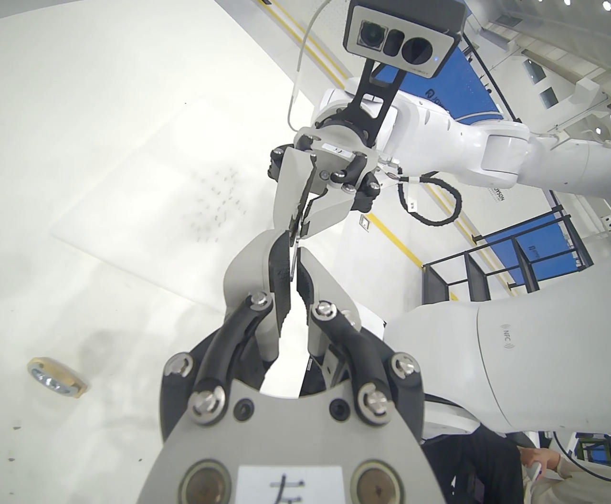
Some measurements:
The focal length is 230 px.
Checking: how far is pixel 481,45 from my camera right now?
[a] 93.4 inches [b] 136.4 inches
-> [a] 93.4 inches
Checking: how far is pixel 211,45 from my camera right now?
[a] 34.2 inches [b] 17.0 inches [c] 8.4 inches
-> [b] 17.0 inches
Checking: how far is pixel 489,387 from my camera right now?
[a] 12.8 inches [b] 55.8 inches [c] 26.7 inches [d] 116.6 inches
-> [a] 12.8 inches
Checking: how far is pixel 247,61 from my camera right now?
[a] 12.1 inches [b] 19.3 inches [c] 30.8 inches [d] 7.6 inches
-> [b] 19.3 inches
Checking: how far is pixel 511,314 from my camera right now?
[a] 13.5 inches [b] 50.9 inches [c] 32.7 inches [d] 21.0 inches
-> [a] 13.5 inches
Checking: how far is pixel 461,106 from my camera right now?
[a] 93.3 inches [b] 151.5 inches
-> [a] 93.3 inches
